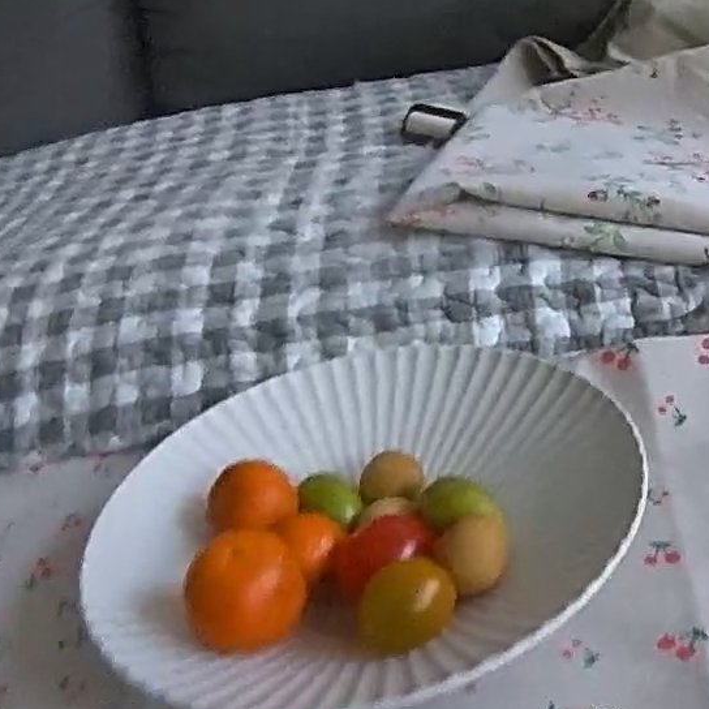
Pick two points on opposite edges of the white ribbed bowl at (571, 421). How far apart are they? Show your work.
True size ≈ 21.3 cm
Edges: (82, 616), (646, 455)
Size in pixels = √((646 − 82)² + (616 − 455)²) = 587 px
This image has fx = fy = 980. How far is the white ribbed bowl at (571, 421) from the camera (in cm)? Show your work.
Depth = focal length × true size ÷ size in pixels = 980 × 21.3 ÷ 587 = 35.6 cm
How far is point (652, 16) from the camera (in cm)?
63.5
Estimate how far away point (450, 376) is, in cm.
43.1
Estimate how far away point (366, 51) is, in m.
0.853
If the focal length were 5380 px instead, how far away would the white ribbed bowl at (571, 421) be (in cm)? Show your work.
Depth = focal length × true size ÷ size in pixels = 5380 × 21.3 ÷ 587 = 195.2 cm
